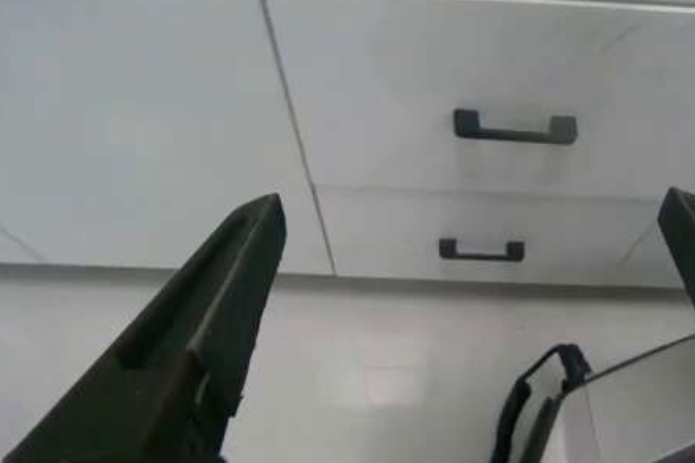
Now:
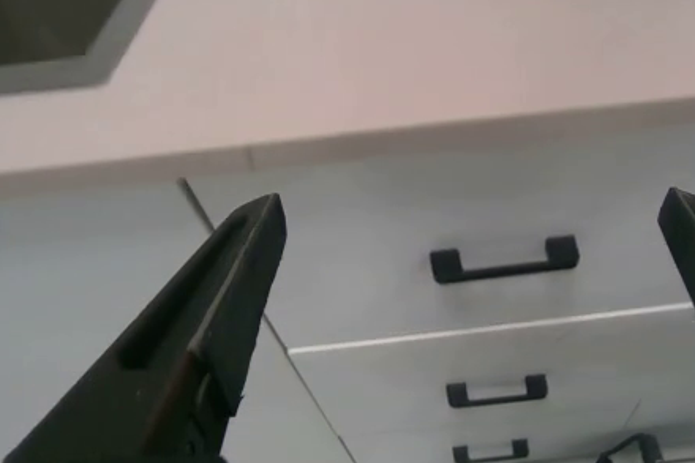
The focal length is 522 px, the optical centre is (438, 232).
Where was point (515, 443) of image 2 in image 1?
[511, 245]
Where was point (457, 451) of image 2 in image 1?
[444, 243]
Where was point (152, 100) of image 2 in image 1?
out of view
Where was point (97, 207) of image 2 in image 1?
out of view
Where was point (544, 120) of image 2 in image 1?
out of view
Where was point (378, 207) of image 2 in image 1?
out of view
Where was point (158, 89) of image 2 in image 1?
out of view
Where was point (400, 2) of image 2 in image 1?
out of view
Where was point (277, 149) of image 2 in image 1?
out of view
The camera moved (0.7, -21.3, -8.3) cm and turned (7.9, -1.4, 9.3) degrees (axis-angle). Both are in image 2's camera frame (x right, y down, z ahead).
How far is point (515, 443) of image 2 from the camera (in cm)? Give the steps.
Match in image 1: (511, 245)
Lens distortion: small
Without the rotation = (511, 245) rotated by (-7.9, 1.4, -9.3) degrees = (532, 304)
Shift in y = 304 - 443 = -139 px
Pixels from centre = 304 - 232 = 72 px
Depth = (focal length * move down - pixels from centre * move ahead) / shift = (522 * (-21.3) - 72 * (-8.3)) / (-139) = (-11118.6 - (-597.6)) / (-139) = -10521 / (-139) = 75.7 cm
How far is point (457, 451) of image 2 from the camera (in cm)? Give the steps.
Match in image 1: (444, 243)
Lens distortion: small
Without the rotation = (444, 243) rotated by (-7.9, 1.4, -9.3) degrees = (464, 313)
Shift in y = 313 - 451 = -138 px
Pixels from centre = 313 - 232 = 81 px
Depth = (focal length * move down - pixels from centre * move ahead) / shift = (522 * (-21.3) - 81 * (-8.3)) / (-138) = (-11118.6 - (-672.3)) / (-138) = -10446.3 / (-138) = 75.7 cm
